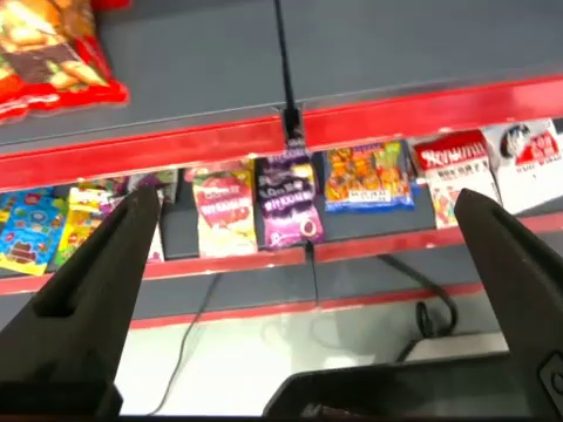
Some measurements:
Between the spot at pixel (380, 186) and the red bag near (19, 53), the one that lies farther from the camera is the spot at pixel (380, 186).
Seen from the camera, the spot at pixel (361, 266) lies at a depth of 1.080m.
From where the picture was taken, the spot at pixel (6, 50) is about 0.335m away.
